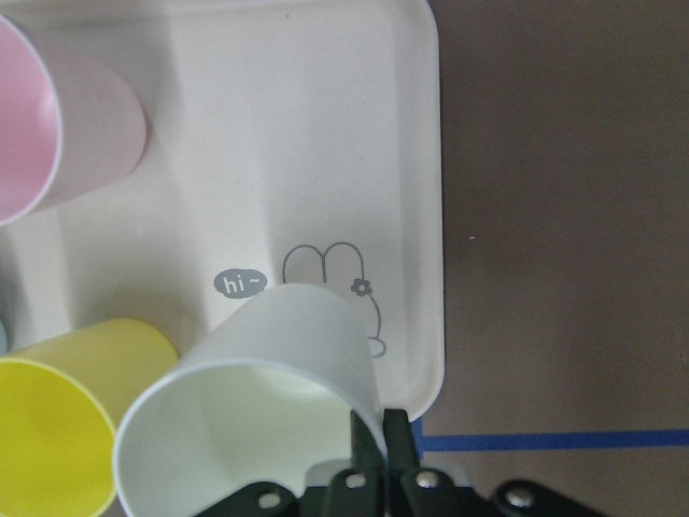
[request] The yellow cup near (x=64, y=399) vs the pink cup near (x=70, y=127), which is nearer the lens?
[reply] The pink cup.
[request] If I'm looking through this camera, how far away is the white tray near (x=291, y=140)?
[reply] 242 millimetres.
